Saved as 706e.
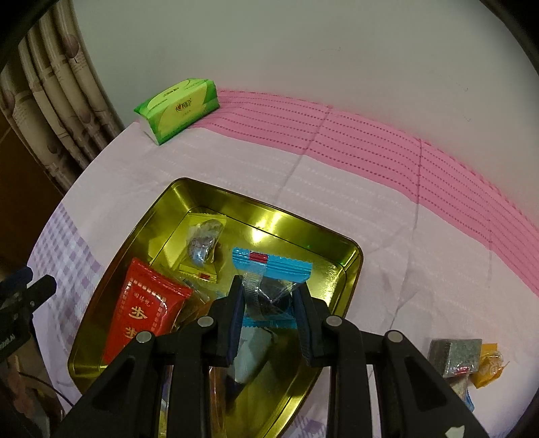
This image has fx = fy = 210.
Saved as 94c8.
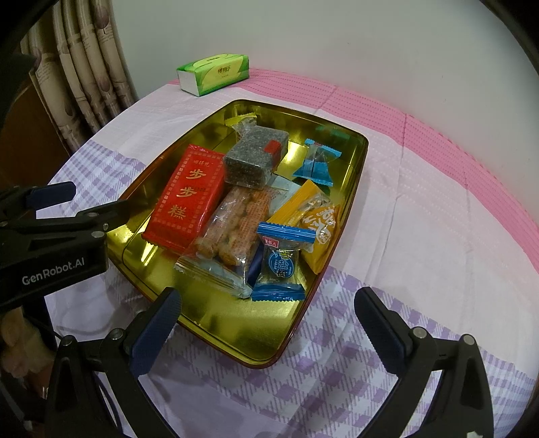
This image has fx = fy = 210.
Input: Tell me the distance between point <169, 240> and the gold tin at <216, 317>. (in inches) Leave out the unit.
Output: 3.0
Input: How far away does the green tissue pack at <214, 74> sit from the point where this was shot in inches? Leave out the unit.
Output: 12.9
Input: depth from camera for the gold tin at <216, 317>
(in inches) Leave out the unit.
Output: 5.9
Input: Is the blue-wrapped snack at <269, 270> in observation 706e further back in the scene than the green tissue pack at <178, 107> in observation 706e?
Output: No.
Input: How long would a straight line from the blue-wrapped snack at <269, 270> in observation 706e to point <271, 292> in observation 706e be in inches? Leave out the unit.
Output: 0.5
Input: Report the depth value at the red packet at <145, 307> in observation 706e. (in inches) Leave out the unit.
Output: 5.3
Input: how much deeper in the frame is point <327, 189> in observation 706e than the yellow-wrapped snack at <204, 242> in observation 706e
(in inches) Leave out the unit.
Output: 1.8
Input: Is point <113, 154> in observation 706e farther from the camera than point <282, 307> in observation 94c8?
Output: Yes.
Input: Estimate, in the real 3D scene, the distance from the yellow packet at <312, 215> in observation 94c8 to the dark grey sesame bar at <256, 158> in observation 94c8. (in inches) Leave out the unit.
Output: 2.5
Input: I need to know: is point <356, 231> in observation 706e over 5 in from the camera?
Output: Yes.
